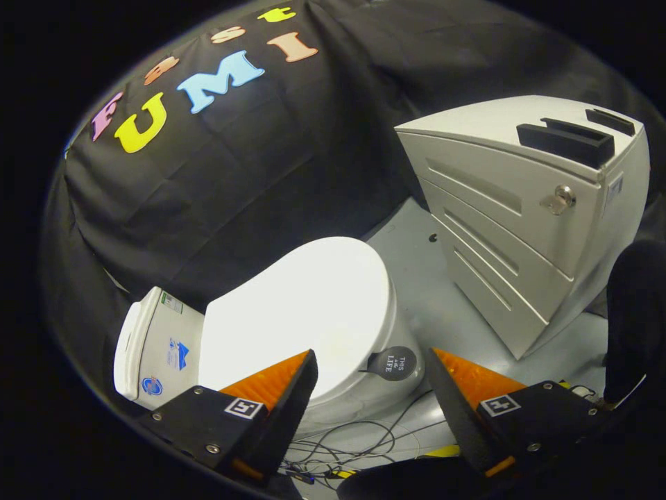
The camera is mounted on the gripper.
<question>Please tell me the depth of the grey floor at (x=425, y=305) as seen from the camera. In cm, please.</question>
<answer>64.6 cm.</answer>
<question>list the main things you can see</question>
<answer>toilet, drawer cabinet, gripper fingers, cables, colourful letters, black curtain</answer>
<question>From this vantage point, how far off is the white drawer cabinet at (x=522, y=229)? In cm, please.</question>
<answer>18.2 cm.</answer>
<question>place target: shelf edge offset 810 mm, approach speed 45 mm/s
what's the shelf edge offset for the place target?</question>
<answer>The shelf edge offset is 810 mm.</answer>
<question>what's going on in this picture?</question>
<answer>A gripper with black and orange fingers is in front of a small white toilet with its lid closed, next to a white drawer cabinet and a black cloth backdrop.</answer>
<question>What's farther from the viewpoint: the spot at pixel (x=472, y=228) or the spot at pixel (x=293, y=98)?</question>
<answer>The spot at pixel (x=293, y=98).</answer>
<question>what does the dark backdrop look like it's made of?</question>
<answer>It looks like black fabric.</answer>
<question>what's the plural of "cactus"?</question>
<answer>cacti or cactuses</answer>
